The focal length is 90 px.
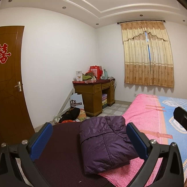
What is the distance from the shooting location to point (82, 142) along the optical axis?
14.71 inches

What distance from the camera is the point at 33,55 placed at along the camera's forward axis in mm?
1159

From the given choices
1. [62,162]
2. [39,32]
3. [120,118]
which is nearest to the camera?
[62,162]

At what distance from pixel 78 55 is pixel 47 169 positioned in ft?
7.176

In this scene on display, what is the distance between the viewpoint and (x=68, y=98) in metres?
1.894

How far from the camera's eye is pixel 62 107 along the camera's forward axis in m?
1.790

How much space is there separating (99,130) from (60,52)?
1735 mm

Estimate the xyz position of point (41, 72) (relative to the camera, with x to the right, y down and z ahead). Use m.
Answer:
(-0.908, -0.370, 1.339)

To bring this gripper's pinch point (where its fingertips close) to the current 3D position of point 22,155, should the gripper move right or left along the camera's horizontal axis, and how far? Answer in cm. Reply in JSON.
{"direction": "left", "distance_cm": 4.8}

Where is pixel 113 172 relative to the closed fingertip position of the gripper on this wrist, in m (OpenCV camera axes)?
(0.094, 0.272, 0.121)

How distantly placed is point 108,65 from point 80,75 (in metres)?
1.100

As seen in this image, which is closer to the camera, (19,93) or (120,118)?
(120,118)

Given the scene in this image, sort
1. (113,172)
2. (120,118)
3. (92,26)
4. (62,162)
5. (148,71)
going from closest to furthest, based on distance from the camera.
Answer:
(113,172)
(62,162)
(120,118)
(148,71)
(92,26)

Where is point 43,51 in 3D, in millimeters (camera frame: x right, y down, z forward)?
(-894, -788, 1303)

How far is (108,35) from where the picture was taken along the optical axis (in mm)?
2362

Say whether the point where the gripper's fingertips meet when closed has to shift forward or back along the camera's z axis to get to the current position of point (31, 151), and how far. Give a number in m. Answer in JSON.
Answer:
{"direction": "back", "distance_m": 0.077}

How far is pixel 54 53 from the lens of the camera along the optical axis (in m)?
1.511

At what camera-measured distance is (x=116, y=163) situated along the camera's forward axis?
0.238m

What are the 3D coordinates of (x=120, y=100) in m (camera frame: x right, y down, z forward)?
(0.799, 0.207, 2.590)

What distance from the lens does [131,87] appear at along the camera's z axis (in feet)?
7.604

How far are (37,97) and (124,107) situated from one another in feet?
6.886

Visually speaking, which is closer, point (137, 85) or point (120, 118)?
point (120, 118)

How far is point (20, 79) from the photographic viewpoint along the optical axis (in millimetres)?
962

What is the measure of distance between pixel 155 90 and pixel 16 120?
9.723ft

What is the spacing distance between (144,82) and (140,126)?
1843 millimetres

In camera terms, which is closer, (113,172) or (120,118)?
(113,172)

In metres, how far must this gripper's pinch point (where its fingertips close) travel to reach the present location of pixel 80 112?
1.698
